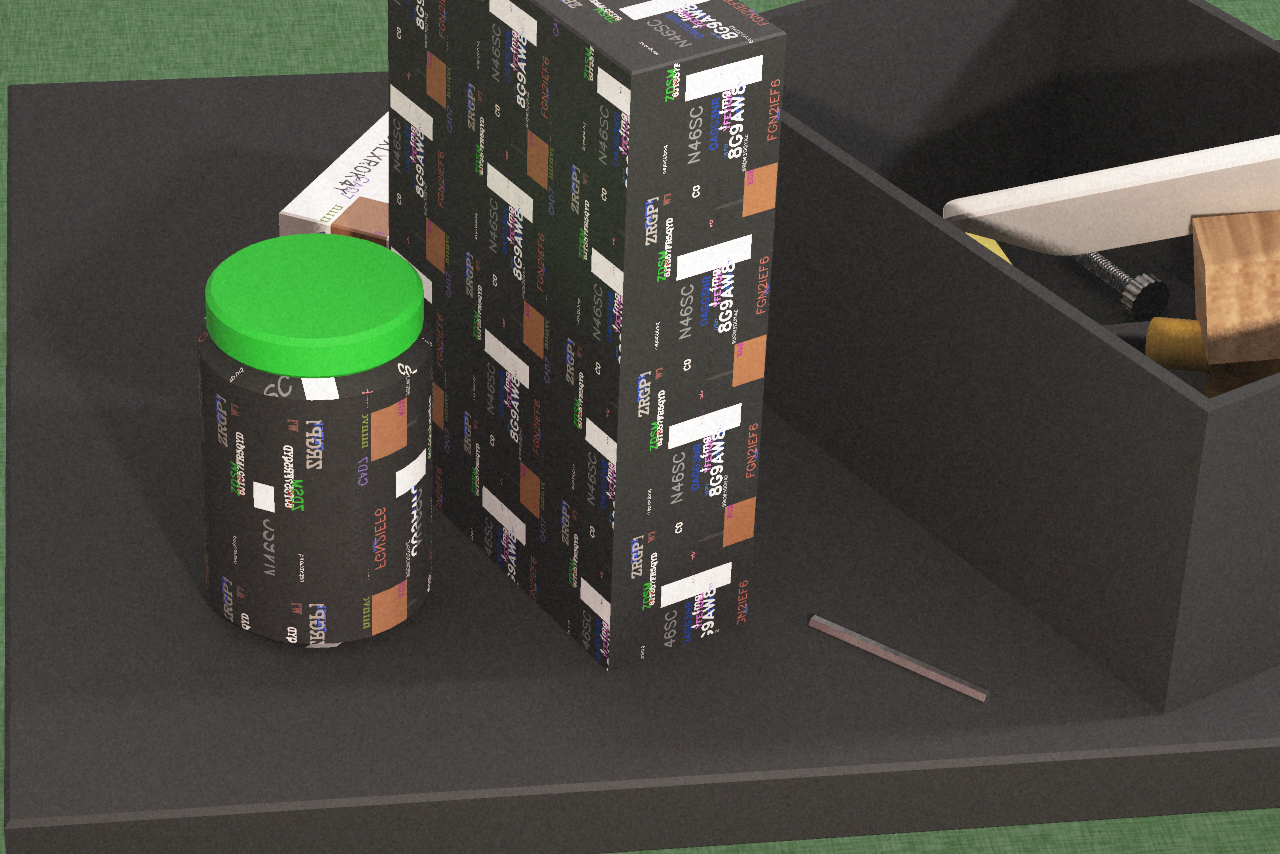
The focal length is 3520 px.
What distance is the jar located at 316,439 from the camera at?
113.5 cm
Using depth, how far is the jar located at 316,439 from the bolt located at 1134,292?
38.2 cm
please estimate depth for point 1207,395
128.1 cm
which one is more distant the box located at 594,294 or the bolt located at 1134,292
the bolt
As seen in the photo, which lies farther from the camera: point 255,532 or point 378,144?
point 378,144
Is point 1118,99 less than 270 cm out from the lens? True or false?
true
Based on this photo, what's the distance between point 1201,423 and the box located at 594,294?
19.6 cm
